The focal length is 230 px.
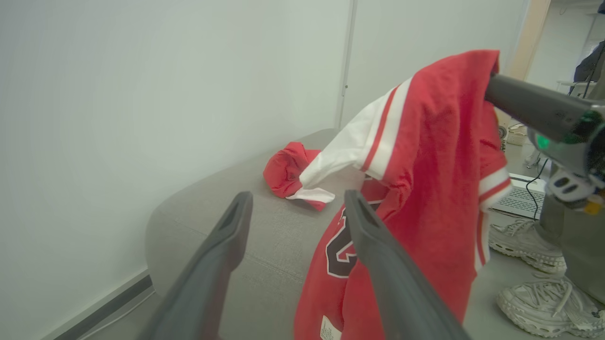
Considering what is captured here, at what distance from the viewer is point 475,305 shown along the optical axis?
26.90 inches

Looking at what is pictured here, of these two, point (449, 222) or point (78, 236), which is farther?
point (78, 236)

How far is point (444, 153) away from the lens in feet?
0.466

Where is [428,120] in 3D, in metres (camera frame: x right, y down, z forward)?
(0.079, -0.038, 0.146)

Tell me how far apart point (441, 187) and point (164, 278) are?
1.875ft

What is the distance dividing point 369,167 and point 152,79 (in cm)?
63.2

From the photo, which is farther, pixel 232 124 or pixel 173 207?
pixel 232 124

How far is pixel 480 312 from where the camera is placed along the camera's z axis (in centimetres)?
66.1

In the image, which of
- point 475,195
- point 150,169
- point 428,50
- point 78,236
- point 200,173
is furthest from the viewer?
point 428,50

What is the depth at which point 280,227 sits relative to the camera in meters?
0.427

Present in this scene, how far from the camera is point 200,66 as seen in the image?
0.661m

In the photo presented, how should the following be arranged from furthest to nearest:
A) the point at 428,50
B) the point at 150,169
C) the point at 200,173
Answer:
the point at 428,50
the point at 200,173
the point at 150,169

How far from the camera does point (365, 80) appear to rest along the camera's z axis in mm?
1559

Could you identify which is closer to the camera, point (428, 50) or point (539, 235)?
point (539, 235)

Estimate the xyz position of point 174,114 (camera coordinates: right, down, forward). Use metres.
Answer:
(-0.365, -0.181, 0.633)

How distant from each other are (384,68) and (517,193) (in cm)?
102.3

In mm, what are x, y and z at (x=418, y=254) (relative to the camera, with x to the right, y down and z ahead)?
(72, 48, 145)

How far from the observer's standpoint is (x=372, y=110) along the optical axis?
6.36 inches

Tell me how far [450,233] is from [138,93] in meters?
0.672

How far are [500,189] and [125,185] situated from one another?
28.18 inches

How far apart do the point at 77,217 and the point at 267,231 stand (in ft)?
1.462

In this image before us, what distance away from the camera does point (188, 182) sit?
0.741 metres

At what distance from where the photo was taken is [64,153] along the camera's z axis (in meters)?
0.439
